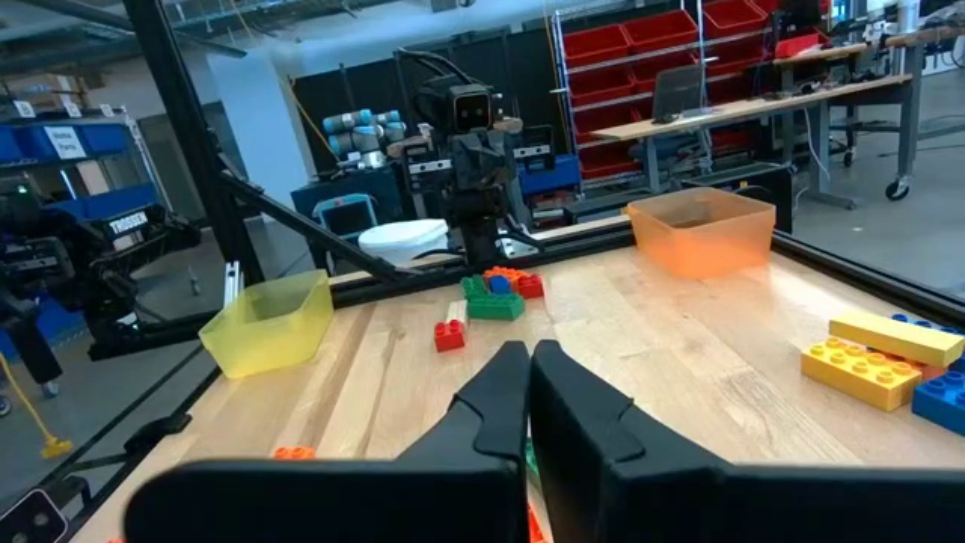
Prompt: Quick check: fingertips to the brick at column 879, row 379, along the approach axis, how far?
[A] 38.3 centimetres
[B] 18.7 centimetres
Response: B

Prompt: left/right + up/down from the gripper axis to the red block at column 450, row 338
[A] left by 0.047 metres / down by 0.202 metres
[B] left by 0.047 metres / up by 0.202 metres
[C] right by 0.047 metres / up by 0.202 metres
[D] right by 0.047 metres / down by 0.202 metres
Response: A

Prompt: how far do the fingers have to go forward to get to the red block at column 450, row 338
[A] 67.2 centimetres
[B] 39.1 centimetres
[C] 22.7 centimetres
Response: B

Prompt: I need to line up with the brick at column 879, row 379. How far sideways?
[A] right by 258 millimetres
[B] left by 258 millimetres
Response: A

